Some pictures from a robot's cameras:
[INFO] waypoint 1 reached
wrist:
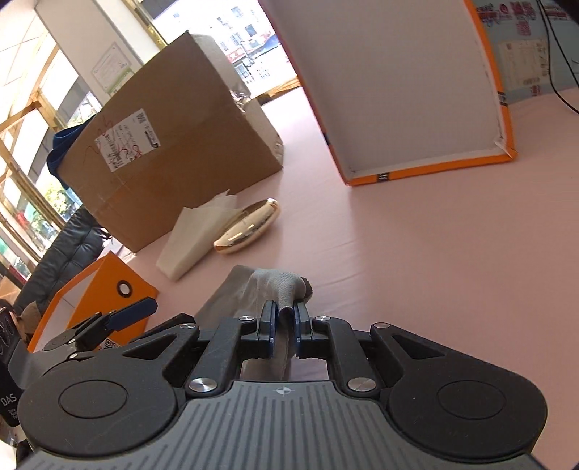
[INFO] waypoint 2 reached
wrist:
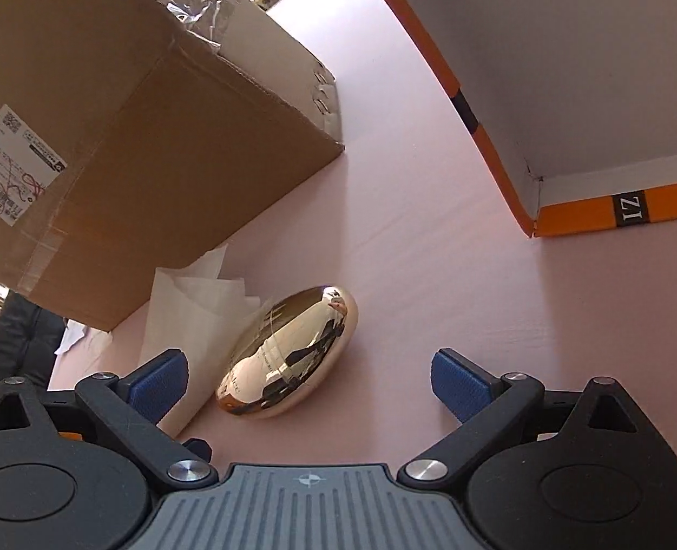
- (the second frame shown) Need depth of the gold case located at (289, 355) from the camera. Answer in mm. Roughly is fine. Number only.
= 197
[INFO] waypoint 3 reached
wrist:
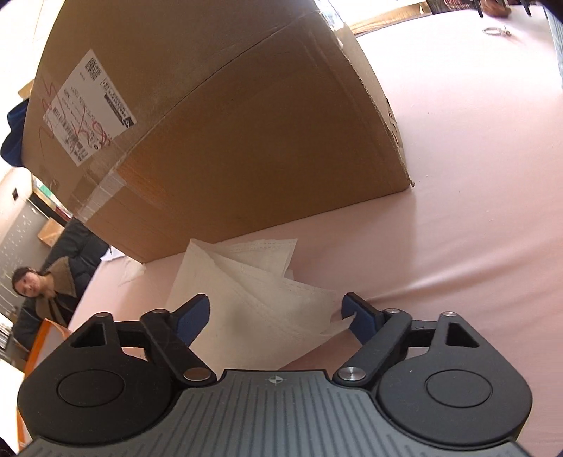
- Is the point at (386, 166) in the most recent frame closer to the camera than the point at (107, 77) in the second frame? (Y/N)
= Y
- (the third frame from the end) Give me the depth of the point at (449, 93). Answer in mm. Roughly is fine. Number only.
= 215
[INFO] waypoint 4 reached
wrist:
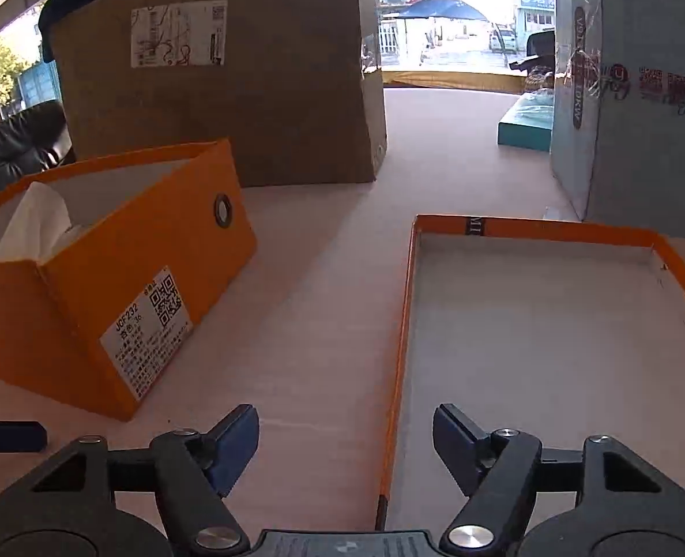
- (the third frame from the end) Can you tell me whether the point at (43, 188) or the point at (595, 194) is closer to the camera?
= point at (595, 194)
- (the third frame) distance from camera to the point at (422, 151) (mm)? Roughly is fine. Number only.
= 197
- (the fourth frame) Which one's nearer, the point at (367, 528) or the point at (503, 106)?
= point at (367, 528)
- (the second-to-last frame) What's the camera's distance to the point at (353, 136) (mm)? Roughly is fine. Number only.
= 158
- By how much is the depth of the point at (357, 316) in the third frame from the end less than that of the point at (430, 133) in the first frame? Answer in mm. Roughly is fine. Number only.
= 56
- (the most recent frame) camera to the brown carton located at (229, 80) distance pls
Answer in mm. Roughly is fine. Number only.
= 441
